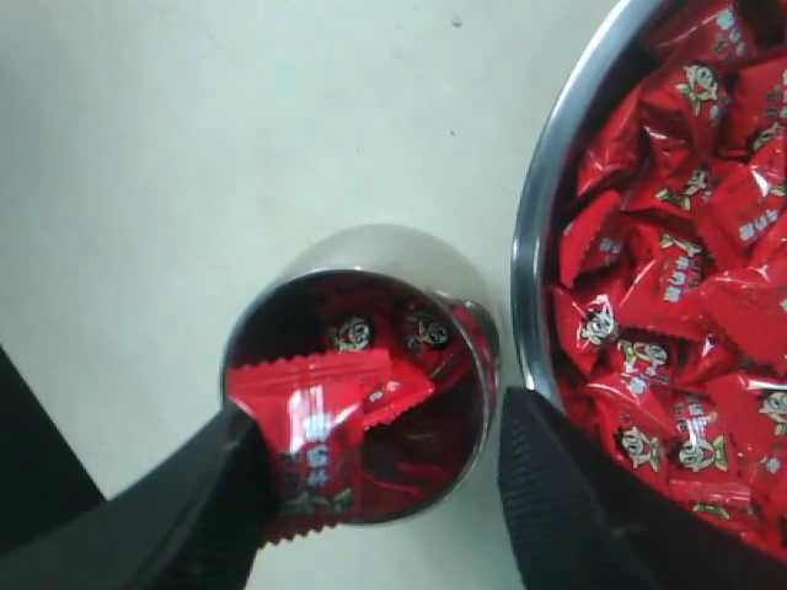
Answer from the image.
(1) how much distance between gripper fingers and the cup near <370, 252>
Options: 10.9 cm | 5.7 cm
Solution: 5.7 cm
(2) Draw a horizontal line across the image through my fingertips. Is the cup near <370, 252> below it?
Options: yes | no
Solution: no
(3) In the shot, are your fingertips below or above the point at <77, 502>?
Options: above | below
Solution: above
